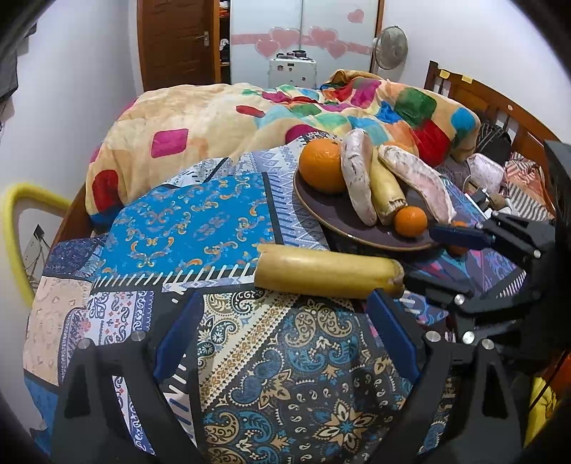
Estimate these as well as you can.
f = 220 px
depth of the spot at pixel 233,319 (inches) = 6
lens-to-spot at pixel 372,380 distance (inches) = 4
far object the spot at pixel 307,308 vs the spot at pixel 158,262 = spot at pixel 158,262
